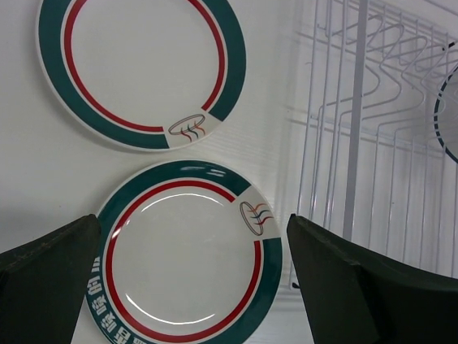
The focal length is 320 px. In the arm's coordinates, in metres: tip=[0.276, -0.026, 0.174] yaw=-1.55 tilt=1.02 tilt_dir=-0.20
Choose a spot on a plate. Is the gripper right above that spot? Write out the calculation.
Plate: at (84, 30)
Spot straight below the gripper: (138, 221)
Gap right in the picture ≈ -0.054 m
Gap up in the picture ≈ 0.179 m
Picture right, in the arm's axes = (cos(yaw), sin(yaw)) = (cos(-1.55), sin(-1.55)) = (0.021, -1.000)
Picture up, in the arm's axes = (-sin(yaw), cos(yaw)) = (1.000, 0.021)
Move = gap right × picture right + gap up × picture up = -0.054 × (0.021, -1.000) + 0.179 × (1.000, 0.021) = (0.178, 0.058) m
Goal = tip + move = (0.276, -0.026) + (0.178, 0.058) = (0.454, 0.032) m
Length of the move = √(0.178² + 0.058²) = 0.187 m
Lined up (within 0.02 m)? 0.187 ≥ 0.02, so no
